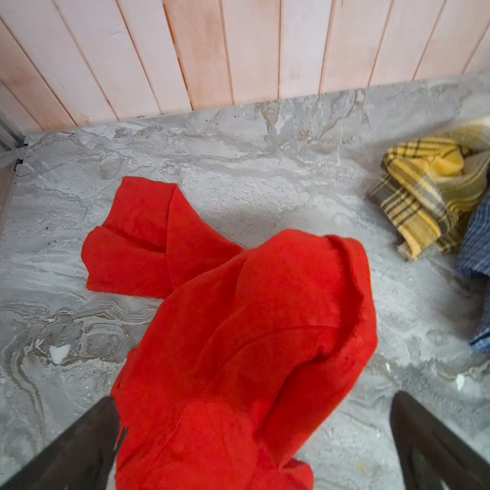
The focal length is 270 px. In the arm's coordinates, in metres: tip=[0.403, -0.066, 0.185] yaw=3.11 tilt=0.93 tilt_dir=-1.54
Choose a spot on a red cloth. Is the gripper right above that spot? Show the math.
Red cloth: pixel (252, 354)
Spot straight below the gripper: (261, 406)
Offset right in the picture ~ -0.004 m
Offset up in the picture ~ 0.026 m
Picture right, in the arm's axes = (cos(yaw), sin(yaw)) = (cos(3.11), sin(3.11)) = (-1.000, 0.032)
Picture up, in the arm's axes = (-sin(yaw), cos(yaw)) = (-0.032, -1.000)
Move = offset right * picture right + offset up * picture up = -0.004 * (-1.000, 0.032) + 0.026 * (-0.032, -1.000) = (0.003, -0.026) m
Goal = tip + move = (0.403, -0.066) + (0.003, -0.026) = (0.406, -0.092) m
Length of the move = sqrt(0.003**2 + (-0.026)**2) = 0.026 m
Lined up (within 0.02 m)? 0.026 >= 0.02, so no
